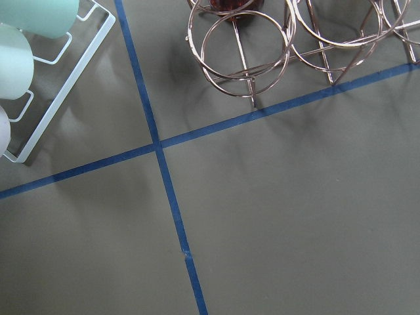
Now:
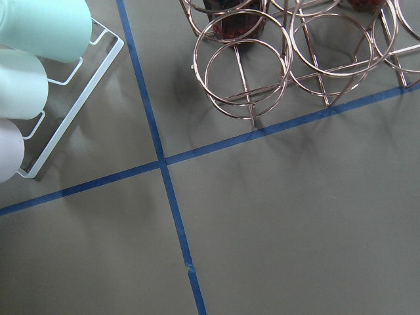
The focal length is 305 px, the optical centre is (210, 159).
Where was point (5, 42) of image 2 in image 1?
out of view
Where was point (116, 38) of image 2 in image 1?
[107, 13]
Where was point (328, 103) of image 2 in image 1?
[332, 81]
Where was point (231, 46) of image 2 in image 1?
[229, 21]
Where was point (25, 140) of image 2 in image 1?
[12, 123]
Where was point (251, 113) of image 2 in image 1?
[250, 91]
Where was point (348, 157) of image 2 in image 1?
[353, 139]
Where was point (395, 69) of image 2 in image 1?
[404, 43]
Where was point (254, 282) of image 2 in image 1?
[254, 269]
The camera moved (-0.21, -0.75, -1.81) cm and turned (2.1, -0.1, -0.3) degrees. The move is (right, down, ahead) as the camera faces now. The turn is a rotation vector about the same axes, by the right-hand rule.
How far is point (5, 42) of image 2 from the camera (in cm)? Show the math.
Match in image 1: out of view, so can't triangulate
Estimated depth ≈ 27.6 cm
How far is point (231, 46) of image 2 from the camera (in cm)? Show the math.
Match in image 1: (229, 21)
Lens distortion: small
Corrected for the turn = (229, 21) rotated by (-2.1, 0.1, 0.3) degrees = (230, 34)
Disparity in y = 34 − 46 = -12 px
Pixels from centre = 34 − 159 = -125 px
Depth = (focal length × move down − pixels from centre × move ahead) ÷ disparity = (305 × (-0.75) − (-125) × (-1.81)) ÷ (-12) = (-228.75 − 226.25) ÷ (-12) = -455 ÷ (-12) = 37.9 cm
